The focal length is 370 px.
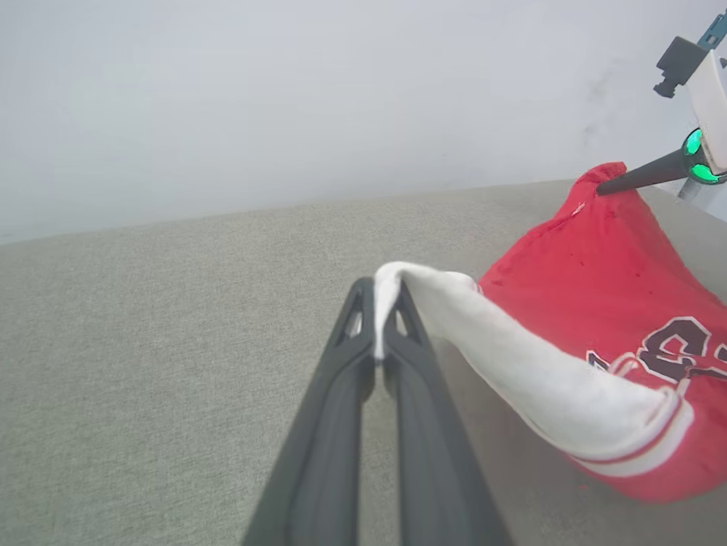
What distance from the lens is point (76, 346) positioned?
28.2 cm

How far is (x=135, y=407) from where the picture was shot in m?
0.245

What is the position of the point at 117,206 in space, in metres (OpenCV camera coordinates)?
(-0.381, -0.103, 0.586)

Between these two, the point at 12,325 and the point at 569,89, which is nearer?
the point at 12,325

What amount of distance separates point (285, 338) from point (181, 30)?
442 millimetres

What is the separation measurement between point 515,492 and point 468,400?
61 mm

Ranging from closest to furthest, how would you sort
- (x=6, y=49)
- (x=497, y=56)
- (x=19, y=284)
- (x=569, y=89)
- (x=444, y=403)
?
(x=444, y=403), (x=19, y=284), (x=6, y=49), (x=497, y=56), (x=569, y=89)

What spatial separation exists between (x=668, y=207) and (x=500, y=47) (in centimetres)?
38.3

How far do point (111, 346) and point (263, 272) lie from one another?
128 millimetres

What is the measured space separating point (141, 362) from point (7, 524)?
107 mm

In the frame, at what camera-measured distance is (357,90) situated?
0.582m

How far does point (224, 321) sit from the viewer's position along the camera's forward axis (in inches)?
11.92

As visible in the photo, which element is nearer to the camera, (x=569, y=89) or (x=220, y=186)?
(x=220, y=186)

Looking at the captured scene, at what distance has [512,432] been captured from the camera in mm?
242

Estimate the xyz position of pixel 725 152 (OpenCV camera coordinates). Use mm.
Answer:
(273, -91, 246)

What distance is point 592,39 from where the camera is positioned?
640mm

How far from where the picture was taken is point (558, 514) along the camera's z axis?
0.688 feet

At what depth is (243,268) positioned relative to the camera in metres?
0.357

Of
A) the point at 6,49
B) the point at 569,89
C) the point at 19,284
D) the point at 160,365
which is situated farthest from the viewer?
the point at 569,89

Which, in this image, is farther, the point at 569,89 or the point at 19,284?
the point at 569,89

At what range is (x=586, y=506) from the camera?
0.213 meters

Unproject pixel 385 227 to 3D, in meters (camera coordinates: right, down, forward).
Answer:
(0.025, -0.053, 0.426)

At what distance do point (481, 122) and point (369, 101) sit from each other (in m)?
0.233
